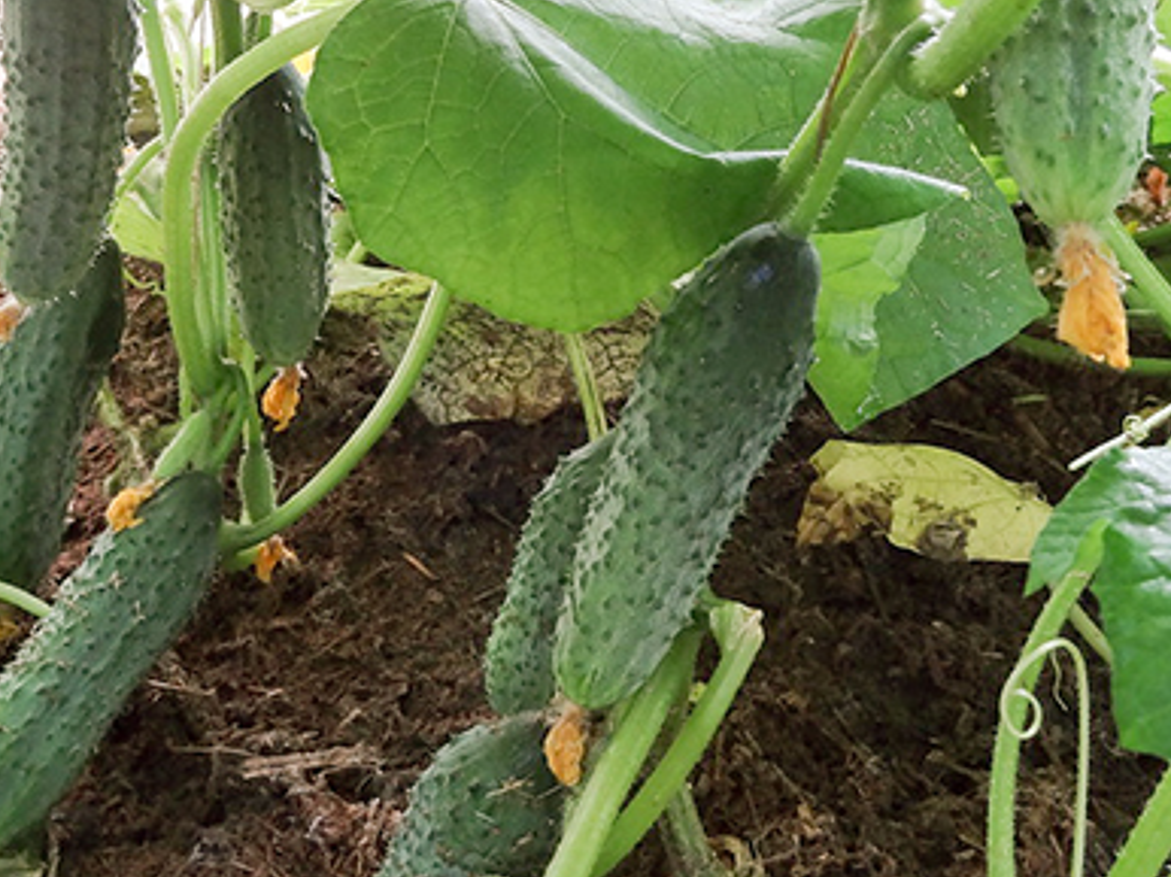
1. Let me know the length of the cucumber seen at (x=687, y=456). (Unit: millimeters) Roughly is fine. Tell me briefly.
Probably 107 millimeters.
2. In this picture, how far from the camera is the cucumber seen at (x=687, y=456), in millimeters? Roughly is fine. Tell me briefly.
It's roughly 450 millimeters from the lens.
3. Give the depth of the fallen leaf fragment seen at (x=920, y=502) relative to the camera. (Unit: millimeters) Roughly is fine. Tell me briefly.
Roughly 646 millimeters.
